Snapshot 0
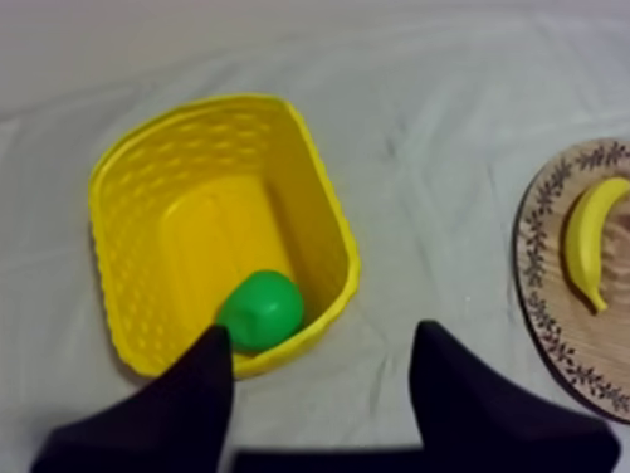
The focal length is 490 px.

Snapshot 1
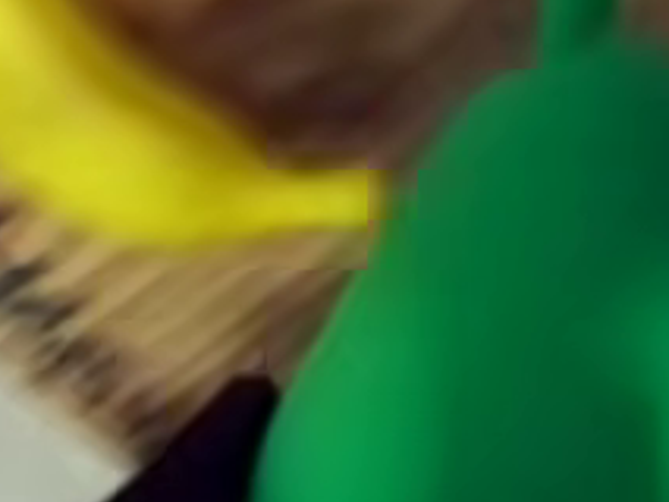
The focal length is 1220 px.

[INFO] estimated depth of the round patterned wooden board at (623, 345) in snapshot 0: 41.0 centimetres
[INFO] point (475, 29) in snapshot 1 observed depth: 22.9 centimetres
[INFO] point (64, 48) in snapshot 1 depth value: 22.2 centimetres
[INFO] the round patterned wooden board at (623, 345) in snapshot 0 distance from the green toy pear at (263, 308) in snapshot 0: 35.7 centimetres
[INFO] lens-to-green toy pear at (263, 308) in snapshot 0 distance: 38.8 centimetres
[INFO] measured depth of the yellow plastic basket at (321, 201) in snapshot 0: 38.9 centimetres
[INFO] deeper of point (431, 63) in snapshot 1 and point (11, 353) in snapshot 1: point (11, 353) in snapshot 1
